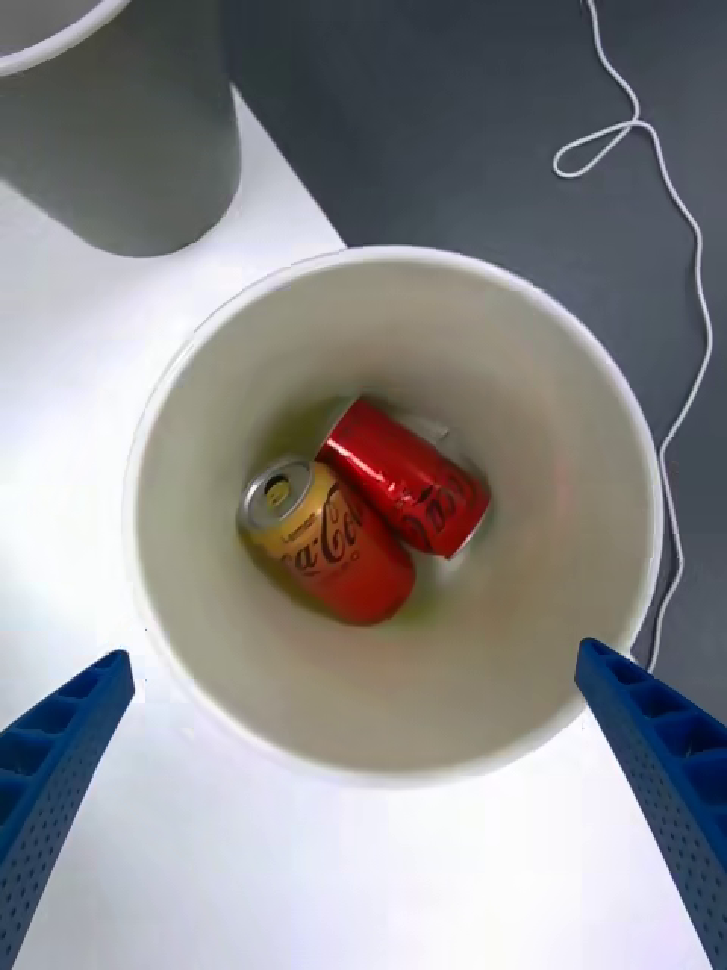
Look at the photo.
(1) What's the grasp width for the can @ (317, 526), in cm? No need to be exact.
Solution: 6 cm
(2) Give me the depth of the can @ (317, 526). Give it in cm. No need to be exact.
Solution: 35 cm
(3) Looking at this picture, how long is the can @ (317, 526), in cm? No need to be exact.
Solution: 12 cm
